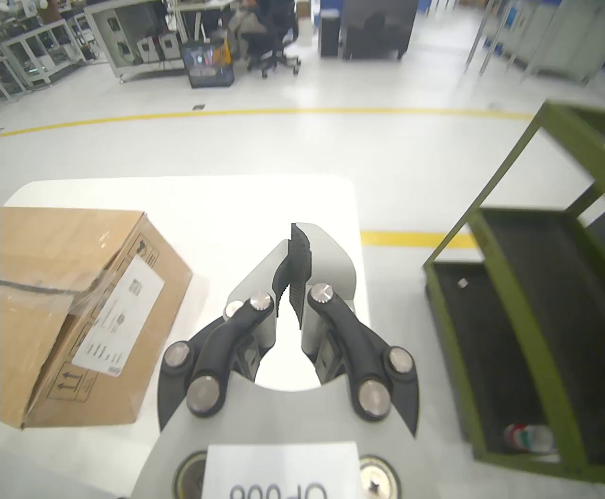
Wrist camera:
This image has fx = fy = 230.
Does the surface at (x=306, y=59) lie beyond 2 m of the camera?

yes

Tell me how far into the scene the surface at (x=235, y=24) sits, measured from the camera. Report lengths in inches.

92.6

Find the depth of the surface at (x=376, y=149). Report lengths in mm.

1707

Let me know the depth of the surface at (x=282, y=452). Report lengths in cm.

4.7

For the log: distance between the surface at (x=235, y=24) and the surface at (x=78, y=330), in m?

3.324

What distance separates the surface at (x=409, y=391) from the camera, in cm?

6.2

